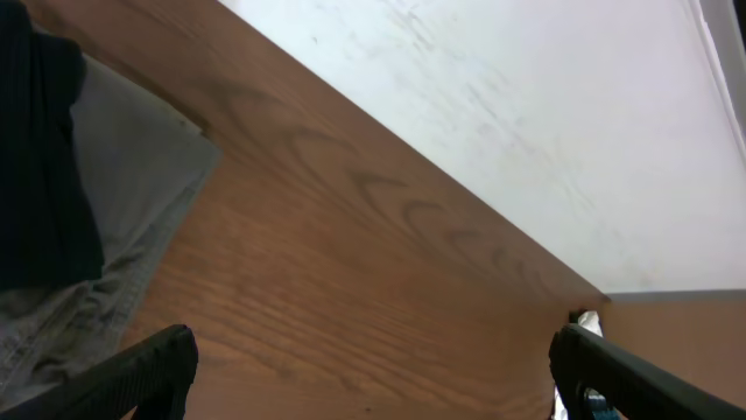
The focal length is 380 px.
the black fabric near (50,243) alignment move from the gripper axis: 19.7 cm left / 4.6 cm down
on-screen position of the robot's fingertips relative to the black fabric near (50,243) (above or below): below
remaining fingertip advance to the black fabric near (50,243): 12.5 cm
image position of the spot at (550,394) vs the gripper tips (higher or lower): lower
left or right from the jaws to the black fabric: left
